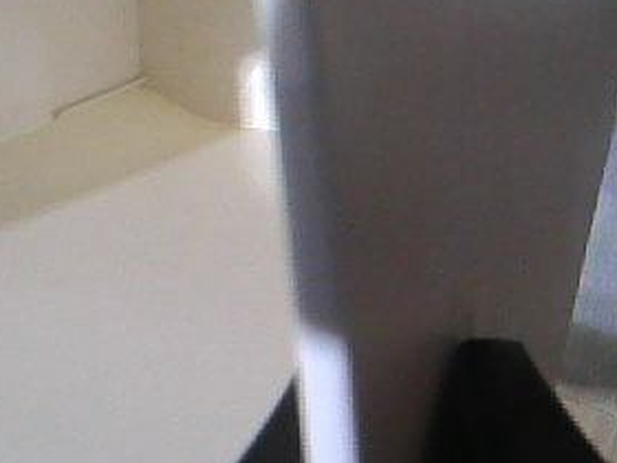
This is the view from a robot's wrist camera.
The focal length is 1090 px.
(1) Now find how far the spot at 80,45 is from the spot at 444,413. I need it in millimetres.
Solution: Roughly 459 millimeters.
(2) Which one is closer up, the spot at 349,272 or the spot at 80,45?
Solution: The spot at 349,272 is nearer the lens.
(3) Is the spot at 272,69 located more distant from the camera compared to the spot at 444,413? Reply YES or NO.
Solution: NO
(4) If I'm looking through this camera, how far away is the spot at 168,23 in millimetres?
Solution: Roughly 541 millimeters from the viewpoint.
(5) depth of the spot at 181,327
I need it in millimetres.
Solution: The camera is 345 millimeters from the spot at 181,327.
(6) Compute the depth of the spot at 435,353 in camera coordinates. I need it in millimetres.
Solution: Looks like 110 millimeters.
(7) Please compute the straight-line distance between the spot at 272,69 and the spot at 349,272. I need it in millimetres.
Solution: About 17 millimeters, straight-line.
